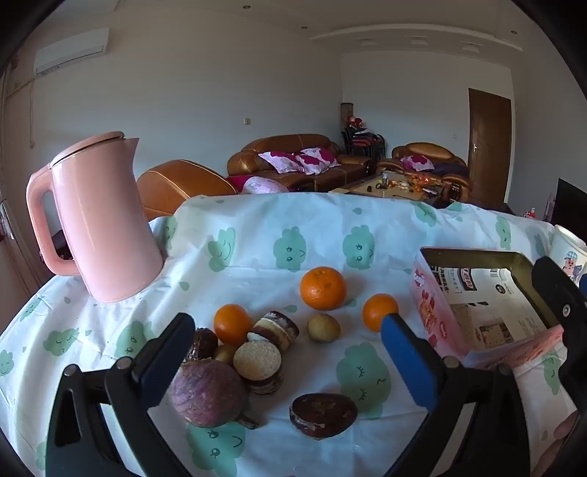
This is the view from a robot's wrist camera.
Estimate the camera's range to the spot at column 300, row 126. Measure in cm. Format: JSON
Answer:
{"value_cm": 320.9}
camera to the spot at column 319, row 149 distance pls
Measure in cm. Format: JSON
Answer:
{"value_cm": 300.6}
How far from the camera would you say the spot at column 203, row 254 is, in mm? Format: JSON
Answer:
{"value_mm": 285}
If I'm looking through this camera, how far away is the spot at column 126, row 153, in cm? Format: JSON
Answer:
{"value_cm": 22.0}
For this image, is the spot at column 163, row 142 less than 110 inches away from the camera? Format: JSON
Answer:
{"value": true}
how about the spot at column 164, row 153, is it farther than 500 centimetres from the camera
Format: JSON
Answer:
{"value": false}
